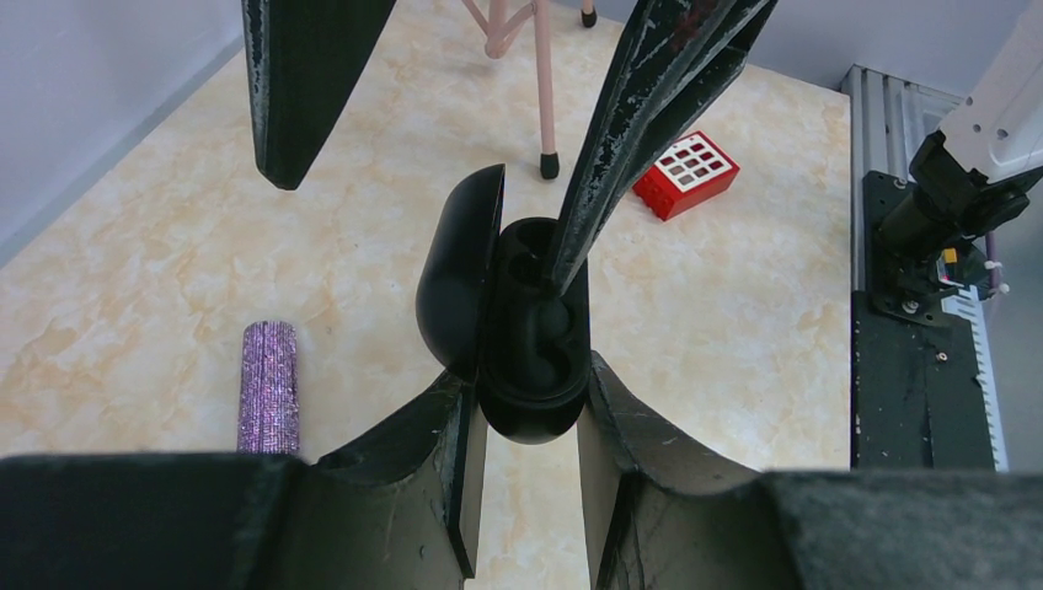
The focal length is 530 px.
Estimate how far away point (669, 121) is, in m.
0.122
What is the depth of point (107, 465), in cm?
3.4
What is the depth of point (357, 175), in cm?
52.3
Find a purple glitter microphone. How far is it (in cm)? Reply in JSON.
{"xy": [269, 424], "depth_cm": 35.6}
